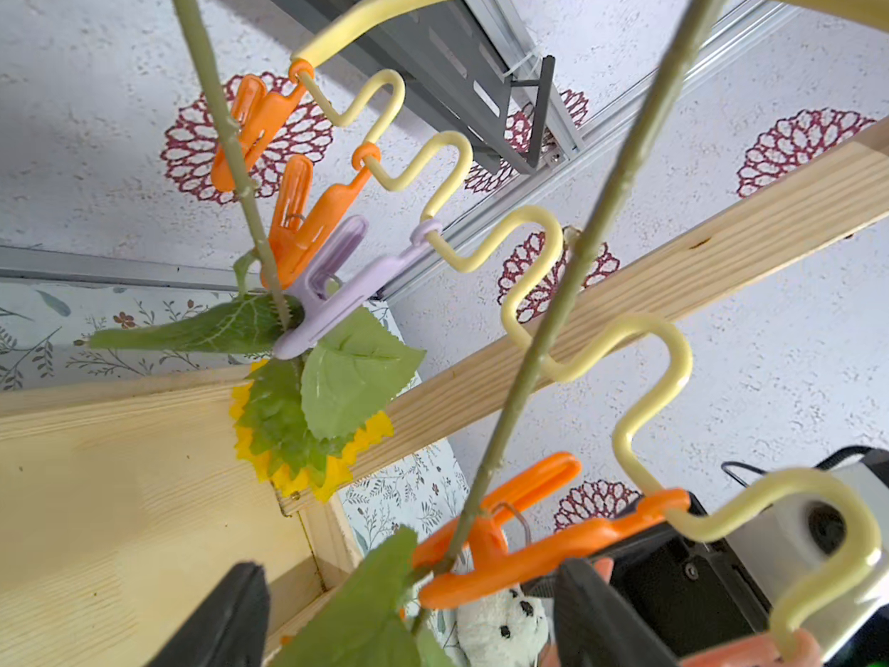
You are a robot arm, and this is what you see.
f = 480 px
Question: Say whether the orange clip at pixel (505,569) is less than 8 centimeters from the pincer tips. Return a boolean.
Answer: True

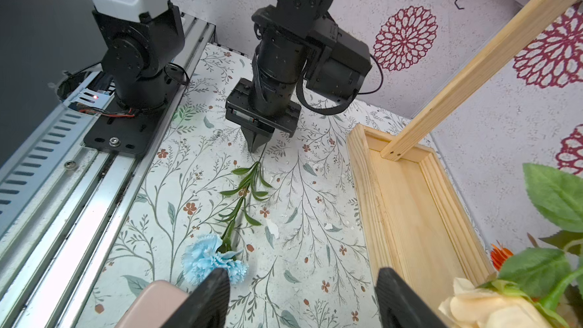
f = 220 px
Question: Say whether the bright green stem at pixel (549,302) is less than 32 centimeters from the pincer tips. Return a boolean.
Answer: True

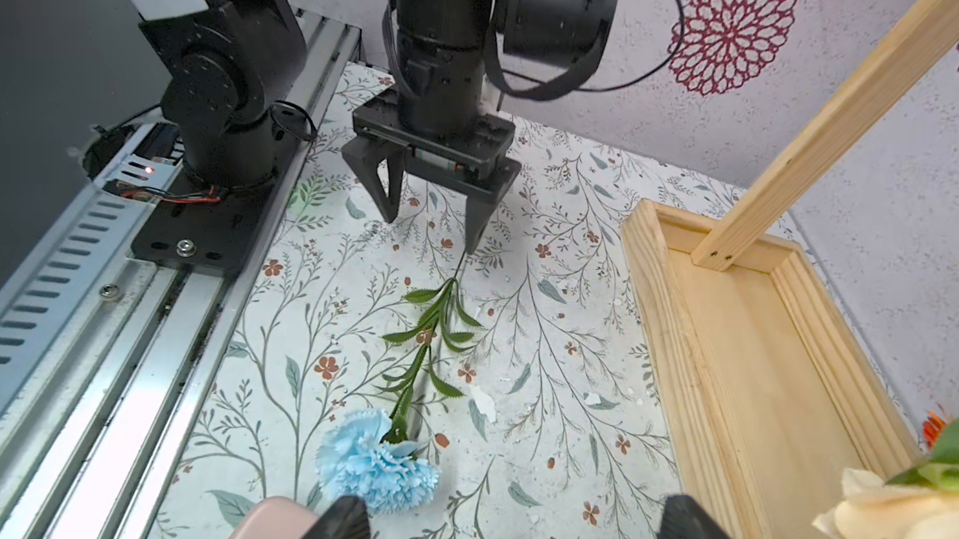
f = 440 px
Question: Say whether the blue bloom at pixel (365,467) is less than 40 centimeters from the pincer tips. Return a boolean.
Answer: True

